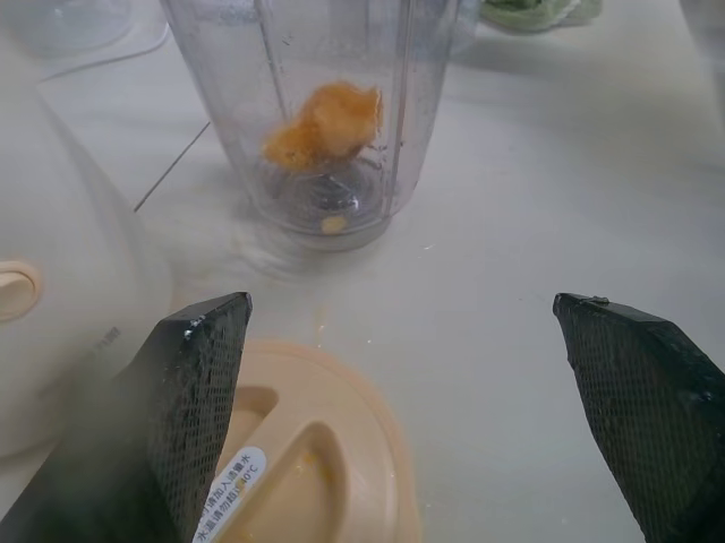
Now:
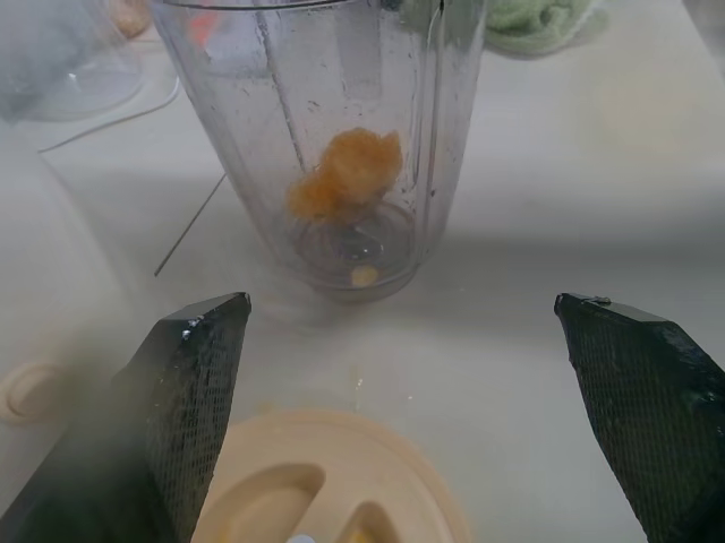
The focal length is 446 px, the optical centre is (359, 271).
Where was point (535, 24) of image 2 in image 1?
[529, 1]
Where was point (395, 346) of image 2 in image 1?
[360, 292]
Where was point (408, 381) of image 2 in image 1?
[368, 324]
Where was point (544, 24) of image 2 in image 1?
[538, 1]
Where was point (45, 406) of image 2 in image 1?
[12, 307]
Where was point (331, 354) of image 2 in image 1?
[297, 295]
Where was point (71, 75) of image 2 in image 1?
[58, 10]
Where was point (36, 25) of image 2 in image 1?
out of view
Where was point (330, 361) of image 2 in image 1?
[295, 301]
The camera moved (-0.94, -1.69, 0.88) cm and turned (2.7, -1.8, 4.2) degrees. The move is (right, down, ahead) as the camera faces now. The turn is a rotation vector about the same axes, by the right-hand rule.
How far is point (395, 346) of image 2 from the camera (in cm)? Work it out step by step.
In image 1: (360, 292)
Lens distortion: small
Without the rotation = (360, 292) rotated by (-2.7, 1.8, -4.2) degrees = (376, 312)
Shift in y = 312 - 346 = -34 px
Pixels from centre = 312 - 271 = 41 px
Depth = (focal length * move down - pixels from centre * move ahead) / shift = (446 * (-1.69) - 41 * 0.88) / (-34) = (-753.74 - 36.08) / (-34) = -789.82 / (-34) = 23.2 cm
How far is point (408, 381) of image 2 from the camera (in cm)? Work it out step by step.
In image 1: (368, 324)
Lens distortion: small
Without the rotation = (368, 324) rotated by (-2.7, 1.8, -4.2) degrees = (387, 344)
Shift in y = 344 - 381 = -37 px
Pixels from centre = 344 - 271 = 73 px
Depth = (focal length * move down - pixels from centre * move ahead) / shift = (446 * (-1.69) - 73 * 0.88) / (-37) = (-753.74 - 64.24) / (-37) = -817.98 / (-37) = 22.1 cm
